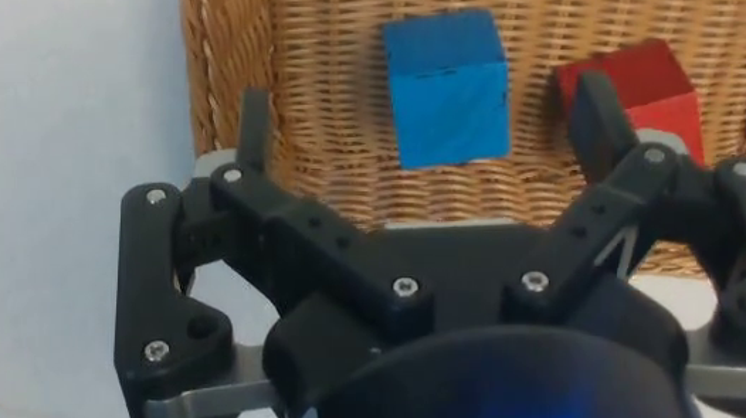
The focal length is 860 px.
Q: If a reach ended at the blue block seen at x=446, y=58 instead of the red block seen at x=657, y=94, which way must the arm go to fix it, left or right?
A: Right
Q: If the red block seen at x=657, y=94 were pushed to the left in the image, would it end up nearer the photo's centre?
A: Yes
